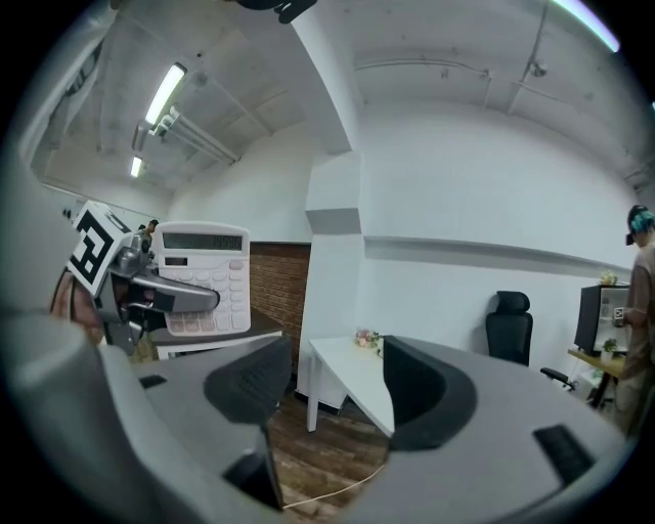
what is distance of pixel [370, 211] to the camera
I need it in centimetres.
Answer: approx. 113.4 centimetres
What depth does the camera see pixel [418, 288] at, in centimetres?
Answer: approx. 108.4 centimetres
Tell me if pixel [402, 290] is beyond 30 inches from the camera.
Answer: yes
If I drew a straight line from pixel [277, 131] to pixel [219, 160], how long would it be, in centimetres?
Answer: approx. 118.4 centimetres
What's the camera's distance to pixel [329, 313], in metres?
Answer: approx. 1.109 metres
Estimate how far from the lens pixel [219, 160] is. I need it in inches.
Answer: approx. 81.6 inches
